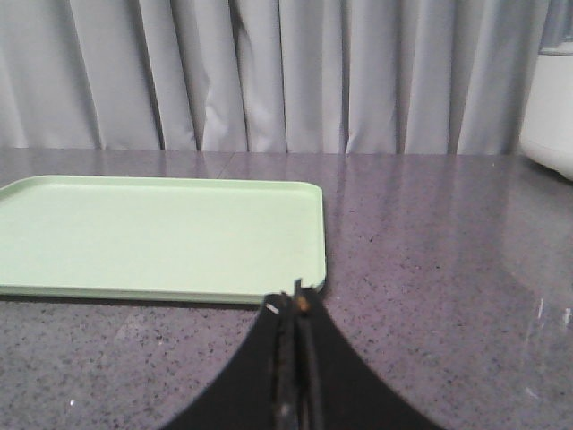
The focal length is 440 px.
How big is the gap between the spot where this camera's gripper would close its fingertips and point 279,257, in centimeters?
26.6

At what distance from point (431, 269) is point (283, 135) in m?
0.440

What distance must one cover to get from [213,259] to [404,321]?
0.165 m

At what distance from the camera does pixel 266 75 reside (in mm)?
710

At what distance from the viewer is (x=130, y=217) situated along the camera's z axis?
1.525ft

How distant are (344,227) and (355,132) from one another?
324 mm

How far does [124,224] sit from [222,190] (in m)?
0.138

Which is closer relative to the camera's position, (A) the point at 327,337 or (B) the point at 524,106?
(A) the point at 327,337

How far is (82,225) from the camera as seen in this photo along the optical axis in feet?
1.456

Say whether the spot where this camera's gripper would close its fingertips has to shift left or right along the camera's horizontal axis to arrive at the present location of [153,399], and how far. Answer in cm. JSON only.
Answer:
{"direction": "left", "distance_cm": 7.1}

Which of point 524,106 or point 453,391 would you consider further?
point 524,106

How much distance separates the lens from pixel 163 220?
1.503 feet

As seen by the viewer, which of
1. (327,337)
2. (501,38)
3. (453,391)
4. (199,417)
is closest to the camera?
(199,417)

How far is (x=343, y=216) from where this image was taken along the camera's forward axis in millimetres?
479

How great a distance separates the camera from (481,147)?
0.738 meters

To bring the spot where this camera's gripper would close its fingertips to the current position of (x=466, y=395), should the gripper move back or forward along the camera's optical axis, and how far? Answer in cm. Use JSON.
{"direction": "forward", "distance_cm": 12.1}

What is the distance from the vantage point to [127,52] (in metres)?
0.715

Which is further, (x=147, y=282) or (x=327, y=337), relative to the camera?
(x=147, y=282)

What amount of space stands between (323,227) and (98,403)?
270 mm

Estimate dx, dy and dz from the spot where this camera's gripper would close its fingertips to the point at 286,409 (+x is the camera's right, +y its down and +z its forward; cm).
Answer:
(-0.3, 0.0, -4.8)

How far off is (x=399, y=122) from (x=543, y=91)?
0.695 ft

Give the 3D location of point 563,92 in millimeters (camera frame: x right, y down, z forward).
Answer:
(348, -139, 553)

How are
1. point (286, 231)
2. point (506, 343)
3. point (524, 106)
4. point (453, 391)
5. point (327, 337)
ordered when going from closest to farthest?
1. point (327, 337)
2. point (453, 391)
3. point (506, 343)
4. point (286, 231)
5. point (524, 106)

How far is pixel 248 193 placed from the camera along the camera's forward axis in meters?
0.544

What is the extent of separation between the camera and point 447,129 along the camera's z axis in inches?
28.75

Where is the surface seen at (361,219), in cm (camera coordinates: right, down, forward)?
(8.2, 1.6, 46.8)

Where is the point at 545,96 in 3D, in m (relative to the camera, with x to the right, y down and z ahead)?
(0.347, -0.143, 0.590)
